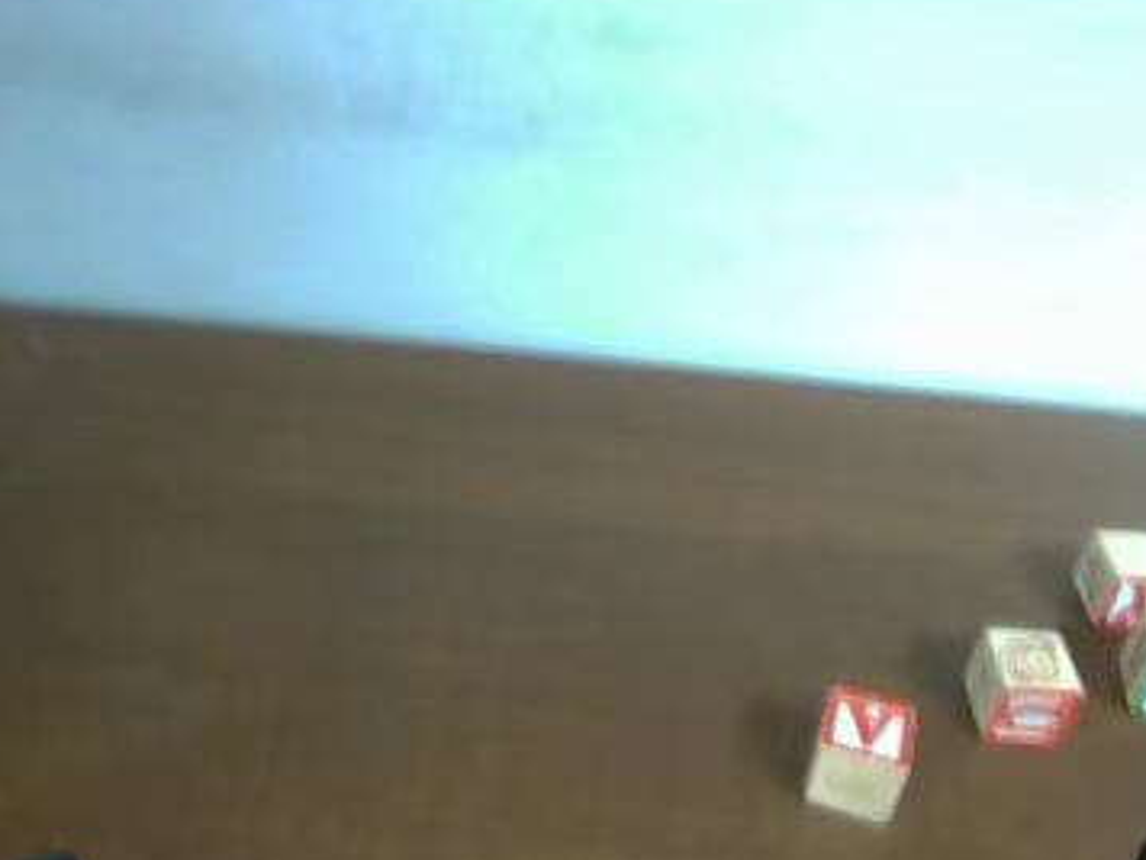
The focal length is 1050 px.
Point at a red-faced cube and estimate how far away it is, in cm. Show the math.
Location: (1025, 694)
Edges: (1025, 629), (1025, 745)
Apparent size = 745 - 629 = 116 px
True size ~ 4.4 cm
Distance = focal length * true size / apparent size = 1050 * 4.4 / 116 = 39.8 cm
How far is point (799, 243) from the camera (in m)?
0.56
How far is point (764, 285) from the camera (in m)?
0.57
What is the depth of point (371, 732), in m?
0.38
